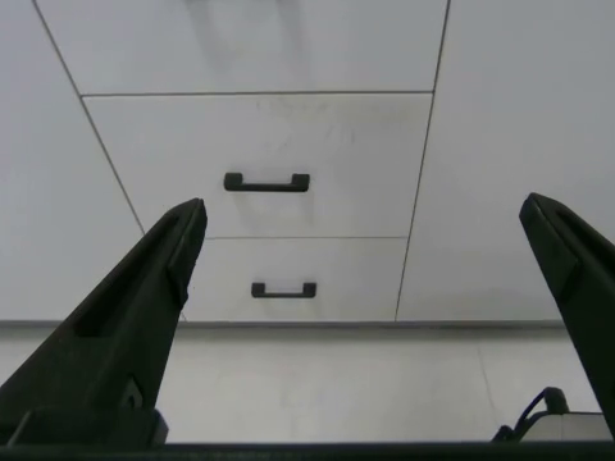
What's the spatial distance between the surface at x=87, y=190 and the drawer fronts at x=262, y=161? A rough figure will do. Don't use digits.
two hundred thirty-two millimetres
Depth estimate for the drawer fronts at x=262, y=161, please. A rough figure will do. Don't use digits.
five hundred six millimetres
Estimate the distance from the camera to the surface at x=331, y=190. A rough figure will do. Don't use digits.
five hundred thirty millimetres
